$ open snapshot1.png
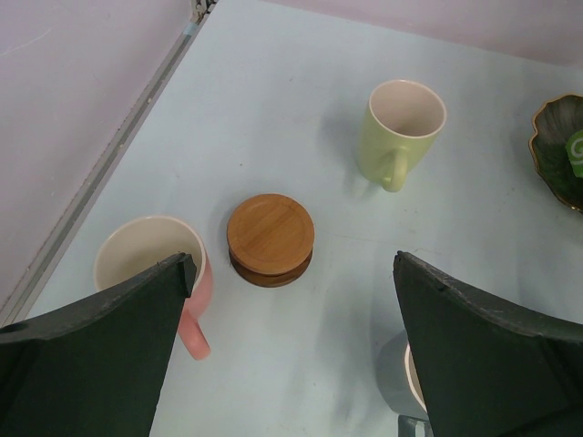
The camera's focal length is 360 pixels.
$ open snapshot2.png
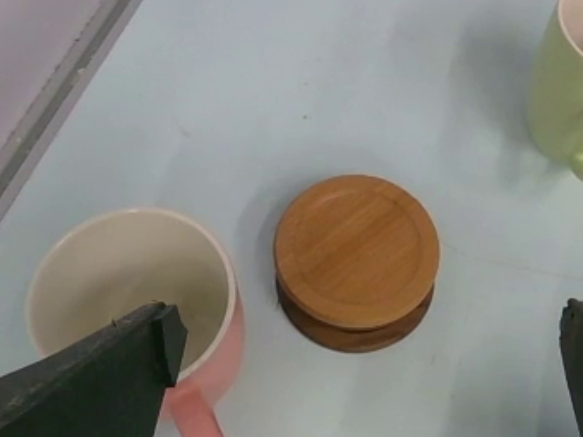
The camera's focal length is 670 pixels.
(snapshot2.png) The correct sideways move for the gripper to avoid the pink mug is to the right.
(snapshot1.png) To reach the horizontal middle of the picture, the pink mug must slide right.
